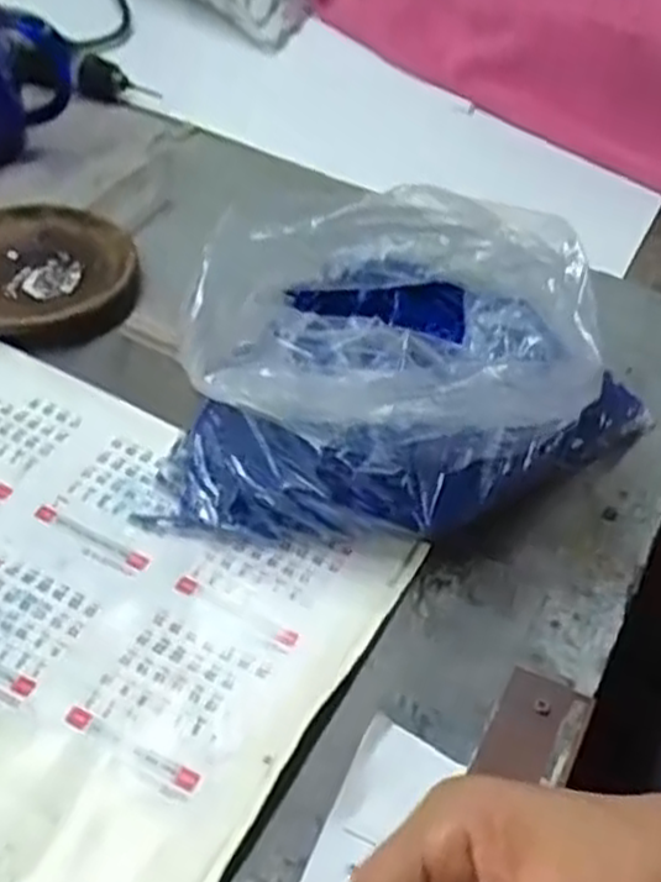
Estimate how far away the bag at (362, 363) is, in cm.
45.2
